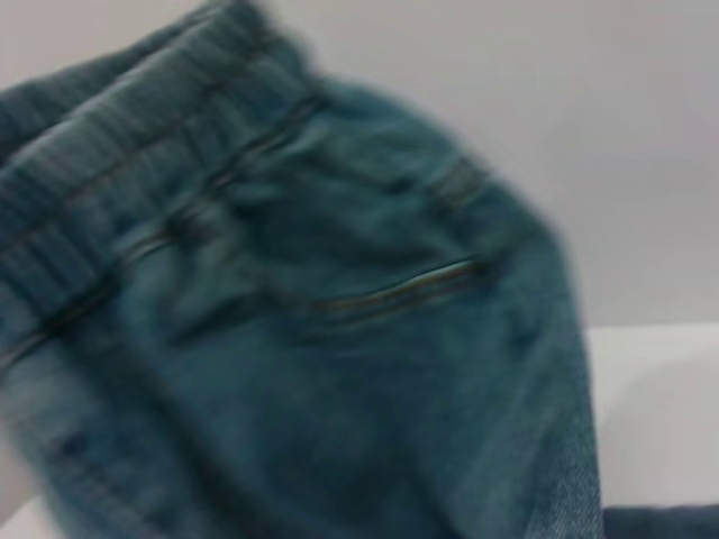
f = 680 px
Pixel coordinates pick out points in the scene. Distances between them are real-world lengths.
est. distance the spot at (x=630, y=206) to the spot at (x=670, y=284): 5.3cm.
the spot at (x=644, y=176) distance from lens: 31.5cm.
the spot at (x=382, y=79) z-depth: 34.0cm.
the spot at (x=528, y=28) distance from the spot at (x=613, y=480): 20.1cm.
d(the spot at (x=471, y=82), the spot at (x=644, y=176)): 9.1cm.
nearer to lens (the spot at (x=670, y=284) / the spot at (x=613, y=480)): The spot at (x=613, y=480).
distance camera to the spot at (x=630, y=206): 32.9cm.
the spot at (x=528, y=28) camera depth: 29.0cm.
